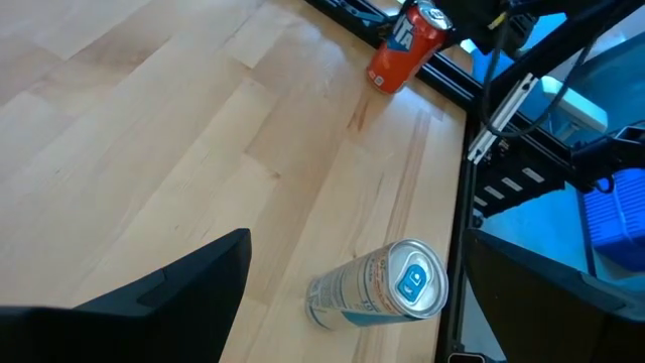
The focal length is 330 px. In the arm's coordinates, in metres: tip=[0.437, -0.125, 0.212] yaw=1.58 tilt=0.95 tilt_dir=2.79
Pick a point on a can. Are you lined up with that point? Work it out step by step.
Can: pixel (378, 288)
Going straight down, the gripper lands at: (225, 320)
Offset right in the image ≈ 0.071 m
Offset up in the image ≈ 0.008 m
Image right, in the arm's axes = (cos(yaw), sin(yaw)) = (cos(1.58), sin(1.58)) = (-0.009, 1.000)
Image up, in the arm's axes = (-sin(yaw), cos(yaw)) = (-1.000, -0.009)
Move = offset right · image right + offset up · image up = 0.071 · (-0.009, 1.000) + 0.008 · (-1.000, -0.009) = (-0.009, 0.071) m
New position = tip + move = (0.437, -0.125) + (-0.009, 0.071) = (0.428, -0.054) m
Length of the move = √((-0.009)² + 0.071²) = 0.072 m
Lined up (within 0.02 m)? 0.072 ≥ 0.02, so no
